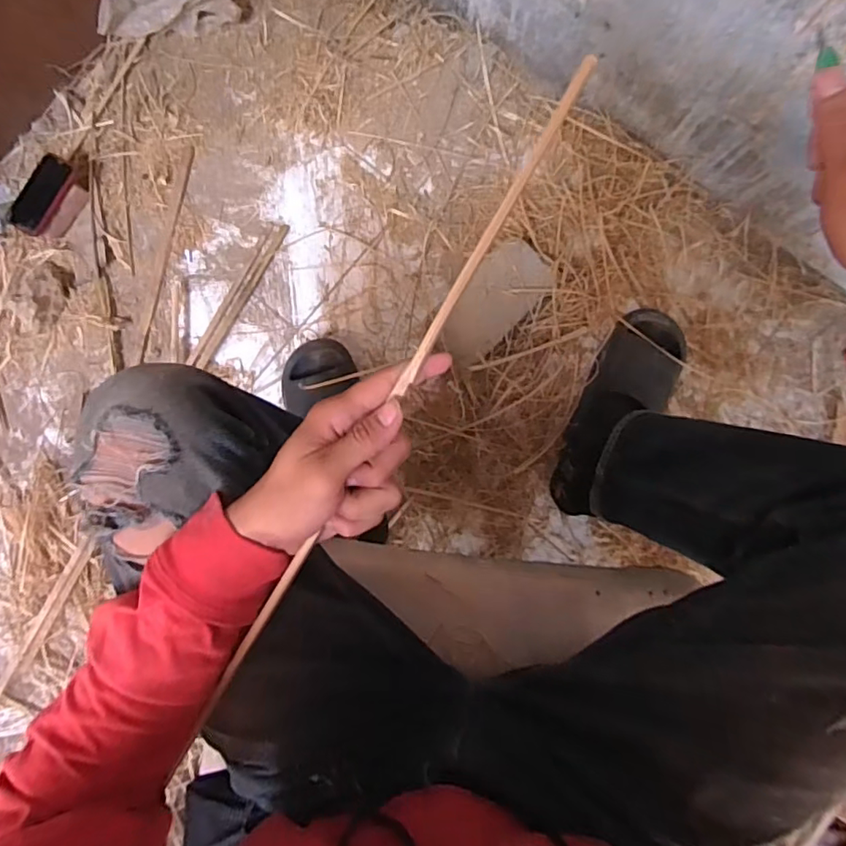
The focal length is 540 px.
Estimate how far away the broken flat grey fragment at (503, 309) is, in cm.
82.0
